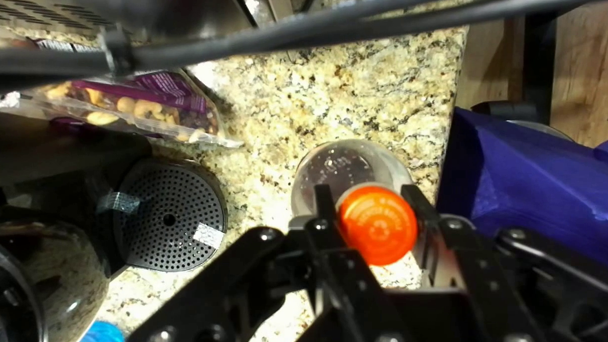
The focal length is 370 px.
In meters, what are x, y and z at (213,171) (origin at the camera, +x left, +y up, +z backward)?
(0.103, -0.001, -0.418)

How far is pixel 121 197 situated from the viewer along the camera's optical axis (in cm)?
38.8

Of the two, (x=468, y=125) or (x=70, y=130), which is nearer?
(x=70, y=130)

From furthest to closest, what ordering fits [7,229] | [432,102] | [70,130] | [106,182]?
[432,102] > [106,182] > [70,130] > [7,229]

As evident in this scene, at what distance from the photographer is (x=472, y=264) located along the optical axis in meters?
0.099

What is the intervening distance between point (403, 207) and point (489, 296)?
2.41 inches

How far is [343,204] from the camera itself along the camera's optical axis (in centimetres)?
14.9

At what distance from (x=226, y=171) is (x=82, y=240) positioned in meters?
0.192

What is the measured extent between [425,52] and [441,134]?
90 millimetres

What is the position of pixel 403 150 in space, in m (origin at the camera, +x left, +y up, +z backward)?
(-0.110, 0.023, -0.407)

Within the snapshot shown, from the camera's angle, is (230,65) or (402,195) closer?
(402,195)

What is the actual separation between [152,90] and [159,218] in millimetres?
146

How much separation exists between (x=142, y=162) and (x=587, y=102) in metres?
1.381

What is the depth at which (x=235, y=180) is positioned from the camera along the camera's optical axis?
418 mm

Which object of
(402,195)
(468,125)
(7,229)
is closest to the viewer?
(402,195)

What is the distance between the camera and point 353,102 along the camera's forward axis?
404 mm

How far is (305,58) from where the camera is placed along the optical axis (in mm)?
401

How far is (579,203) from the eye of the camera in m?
0.275

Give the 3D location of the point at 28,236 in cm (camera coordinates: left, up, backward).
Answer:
(15.0, -3.6, -19.9)

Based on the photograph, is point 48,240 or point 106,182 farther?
point 106,182

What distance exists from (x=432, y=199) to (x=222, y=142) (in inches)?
9.42

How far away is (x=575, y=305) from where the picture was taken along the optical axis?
0.101m

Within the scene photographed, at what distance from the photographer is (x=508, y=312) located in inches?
3.08
